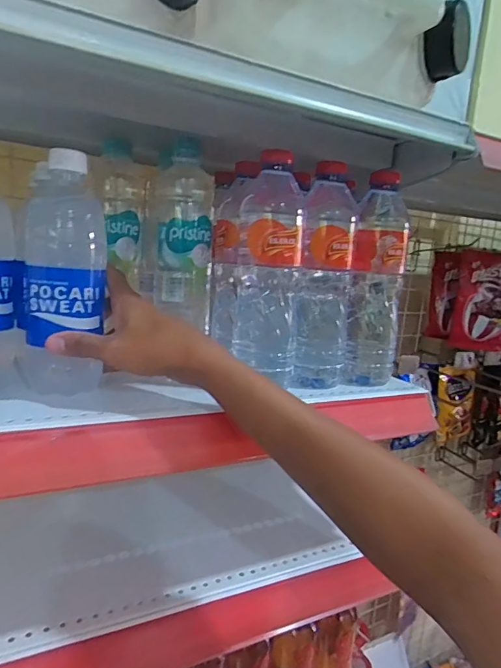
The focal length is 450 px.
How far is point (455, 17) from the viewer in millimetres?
412

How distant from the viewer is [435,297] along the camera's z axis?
993 millimetres

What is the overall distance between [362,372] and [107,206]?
0.331 m

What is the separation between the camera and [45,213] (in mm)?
369

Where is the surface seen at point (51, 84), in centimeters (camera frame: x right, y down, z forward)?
(-18.1, -22.8, 41.2)

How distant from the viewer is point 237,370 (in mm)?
342

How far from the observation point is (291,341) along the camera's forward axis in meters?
0.451

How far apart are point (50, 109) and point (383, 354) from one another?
427mm

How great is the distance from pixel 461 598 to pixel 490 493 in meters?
1.080

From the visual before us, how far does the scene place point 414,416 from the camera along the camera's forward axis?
472 mm

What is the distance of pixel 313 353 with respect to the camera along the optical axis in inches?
18.46

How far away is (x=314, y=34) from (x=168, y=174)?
18.7 centimetres

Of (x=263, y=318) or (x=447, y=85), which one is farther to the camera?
(x=447, y=85)

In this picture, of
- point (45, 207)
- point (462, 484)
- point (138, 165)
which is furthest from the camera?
point (462, 484)

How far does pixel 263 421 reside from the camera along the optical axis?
0.342 m

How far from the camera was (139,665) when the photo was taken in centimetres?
37.7

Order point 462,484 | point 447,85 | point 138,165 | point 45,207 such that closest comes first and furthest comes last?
point 45,207, point 138,165, point 447,85, point 462,484

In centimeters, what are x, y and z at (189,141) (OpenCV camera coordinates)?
(-6.3, -19.8, 46.5)

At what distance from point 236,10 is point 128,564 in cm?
50.5

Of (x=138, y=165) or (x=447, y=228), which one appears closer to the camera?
(x=138, y=165)

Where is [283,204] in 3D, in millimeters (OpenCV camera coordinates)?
(31, -121, 423)

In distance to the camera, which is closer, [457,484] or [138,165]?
[138,165]

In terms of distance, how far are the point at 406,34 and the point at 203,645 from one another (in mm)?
588
